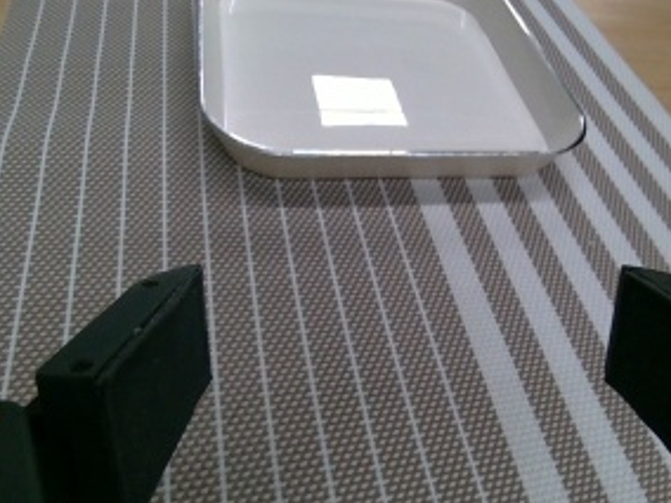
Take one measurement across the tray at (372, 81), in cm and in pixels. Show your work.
Physical size ≈ 15.1 cm
Edge pixels: (202, 79), (556, 79)
Size in pixels = 556 - 202 = 354 px
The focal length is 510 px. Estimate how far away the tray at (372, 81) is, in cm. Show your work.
Depth = focal length · physical size / size in pixels = 510 · 15.1 / 354 = 21.8 cm
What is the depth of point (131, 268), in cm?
15.4
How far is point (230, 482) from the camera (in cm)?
12.5
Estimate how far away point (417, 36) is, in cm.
25.9
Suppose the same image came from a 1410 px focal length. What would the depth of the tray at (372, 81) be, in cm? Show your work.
Depth = focal length · physical size / size in pixels = 1410 · 15.1 / 354 = 60.1 cm
